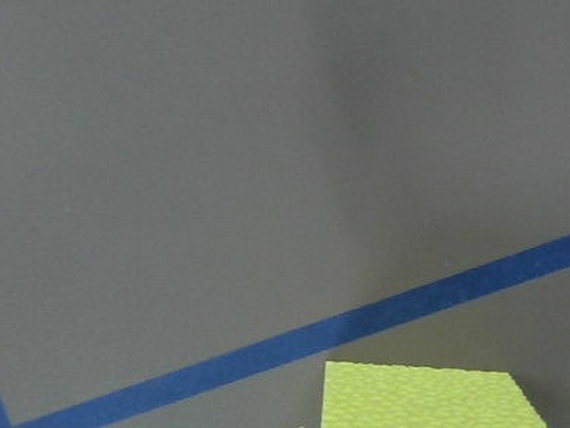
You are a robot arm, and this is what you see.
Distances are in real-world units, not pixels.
Euclidean the point at column 138, row 325–the point at column 356, row 192: 8.3 centimetres.
d(the point at column 309, row 192, the point at column 199, row 202): 3.5 centimetres.
the point at column 199, row 202 camera depth: 21.6 centimetres.
the point at column 138, row 325 camera distance: 22.2 centimetres.
the point at column 270, row 408 camera depth: 22.3 centimetres.
estimated depth of the point at column 164, row 122: 21.3 centimetres.
the point at column 309, row 192 camera distance: 21.3 centimetres.
